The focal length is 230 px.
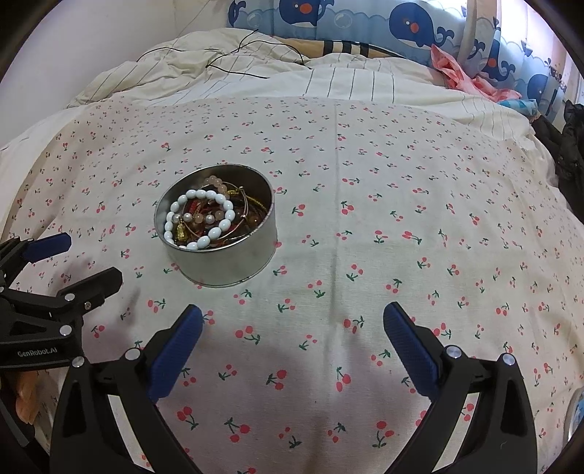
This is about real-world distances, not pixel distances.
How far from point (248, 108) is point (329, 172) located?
25.9cm

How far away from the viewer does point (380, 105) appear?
364 millimetres

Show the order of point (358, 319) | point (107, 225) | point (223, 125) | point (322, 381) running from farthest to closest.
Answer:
1. point (223, 125)
2. point (107, 225)
3. point (358, 319)
4. point (322, 381)

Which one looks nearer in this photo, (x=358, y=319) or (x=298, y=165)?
(x=358, y=319)

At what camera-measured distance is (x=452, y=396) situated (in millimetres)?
42

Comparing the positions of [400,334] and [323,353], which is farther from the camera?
[323,353]

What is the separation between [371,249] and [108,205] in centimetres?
31.4

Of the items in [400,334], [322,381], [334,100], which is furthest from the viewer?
[334,100]

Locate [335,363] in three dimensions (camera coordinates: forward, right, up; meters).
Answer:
(0.127, 0.027, -0.076)

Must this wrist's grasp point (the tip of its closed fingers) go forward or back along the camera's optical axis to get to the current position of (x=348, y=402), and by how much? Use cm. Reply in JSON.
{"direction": "back", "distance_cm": 2.3}

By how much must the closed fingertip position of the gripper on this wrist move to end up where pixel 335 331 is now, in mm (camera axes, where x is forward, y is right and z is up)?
(13, 28, -23)

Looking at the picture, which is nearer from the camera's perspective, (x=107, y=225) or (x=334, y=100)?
(x=107, y=225)

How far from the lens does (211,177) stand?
0.185 metres

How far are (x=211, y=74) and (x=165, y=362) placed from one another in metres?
0.831

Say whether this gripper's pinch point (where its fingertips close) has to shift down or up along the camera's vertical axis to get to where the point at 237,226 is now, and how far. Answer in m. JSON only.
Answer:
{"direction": "up", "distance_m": 0.050}

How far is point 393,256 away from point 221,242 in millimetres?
133

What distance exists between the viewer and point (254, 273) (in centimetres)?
17.0

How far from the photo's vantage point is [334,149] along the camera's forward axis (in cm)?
27.4

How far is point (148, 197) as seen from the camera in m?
0.220

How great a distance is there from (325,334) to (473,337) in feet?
0.420

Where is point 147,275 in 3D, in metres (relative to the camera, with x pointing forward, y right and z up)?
(0.166, -0.128, -0.027)

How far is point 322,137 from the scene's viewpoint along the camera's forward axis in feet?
0.974

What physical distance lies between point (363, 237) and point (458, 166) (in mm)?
230

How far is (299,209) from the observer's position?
20.9 centimetres

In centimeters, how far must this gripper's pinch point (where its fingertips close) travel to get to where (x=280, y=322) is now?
2.8

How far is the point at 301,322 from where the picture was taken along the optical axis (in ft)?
0.483

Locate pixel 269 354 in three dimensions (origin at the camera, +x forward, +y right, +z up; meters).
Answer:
(0.135, -0.015, -0.073)
